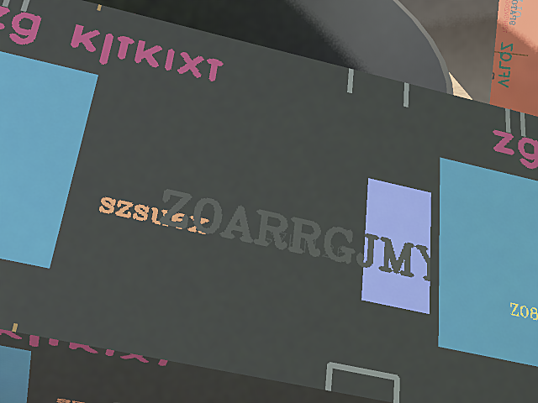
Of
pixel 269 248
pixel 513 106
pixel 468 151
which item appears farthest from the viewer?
pixel 513 106

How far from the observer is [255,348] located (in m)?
0.191

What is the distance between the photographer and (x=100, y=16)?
0.221 m

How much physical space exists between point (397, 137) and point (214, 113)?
4.8cm

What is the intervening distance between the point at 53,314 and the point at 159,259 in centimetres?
2.6

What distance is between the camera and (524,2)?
0.452m

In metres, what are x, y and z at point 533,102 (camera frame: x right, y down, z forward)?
(0.140, -0.052, 0.470)

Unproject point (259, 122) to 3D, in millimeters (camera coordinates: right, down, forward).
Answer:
(-2, -19, 218)

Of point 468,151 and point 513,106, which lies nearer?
point 468,151

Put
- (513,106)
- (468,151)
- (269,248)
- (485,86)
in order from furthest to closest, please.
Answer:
(485,86)
(513,106)
(468,151)
(269,248)

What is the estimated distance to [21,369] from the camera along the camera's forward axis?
200 millimetres

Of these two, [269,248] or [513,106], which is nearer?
[269,248]

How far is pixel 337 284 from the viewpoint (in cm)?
20.3

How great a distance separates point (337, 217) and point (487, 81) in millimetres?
657

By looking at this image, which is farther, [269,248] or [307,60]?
[307,60]

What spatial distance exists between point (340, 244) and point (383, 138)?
3.4cm

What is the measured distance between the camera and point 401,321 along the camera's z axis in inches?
7.99

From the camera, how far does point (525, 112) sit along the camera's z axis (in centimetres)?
47.3

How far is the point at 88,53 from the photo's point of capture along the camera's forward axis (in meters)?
0.215

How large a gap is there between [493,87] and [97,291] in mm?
339

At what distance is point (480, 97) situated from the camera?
2.757 feet

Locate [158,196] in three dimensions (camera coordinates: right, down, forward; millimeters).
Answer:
(-25, -1, 202)

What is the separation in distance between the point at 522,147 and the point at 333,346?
0.270 feet
